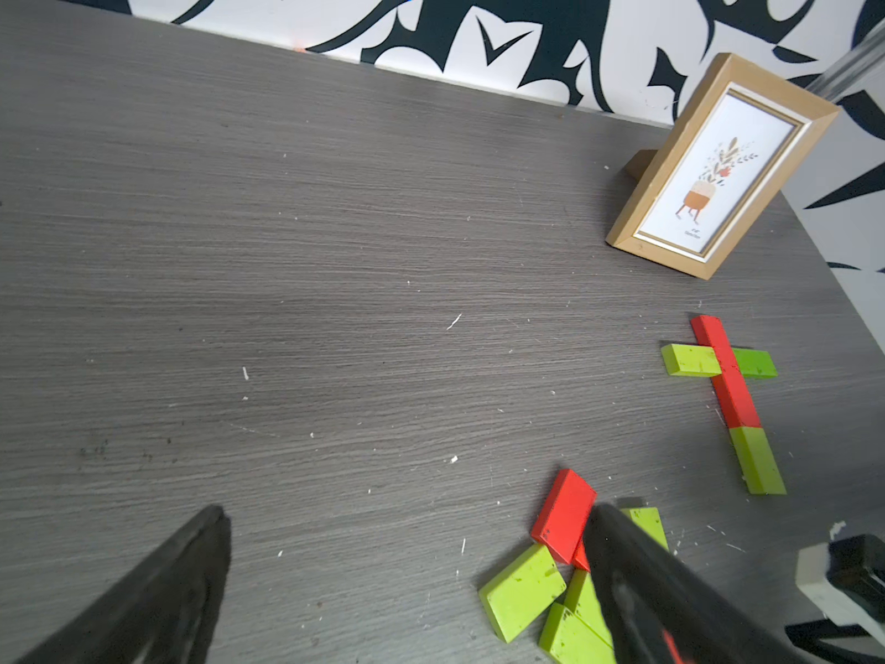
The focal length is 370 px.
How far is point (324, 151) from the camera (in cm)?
40.3
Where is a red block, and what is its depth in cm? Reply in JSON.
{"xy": [566, 508], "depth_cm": 29.5}
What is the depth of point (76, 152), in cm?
32.4
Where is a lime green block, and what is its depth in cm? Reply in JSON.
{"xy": [526, 586], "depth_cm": 26.4}
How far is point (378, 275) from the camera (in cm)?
35.4
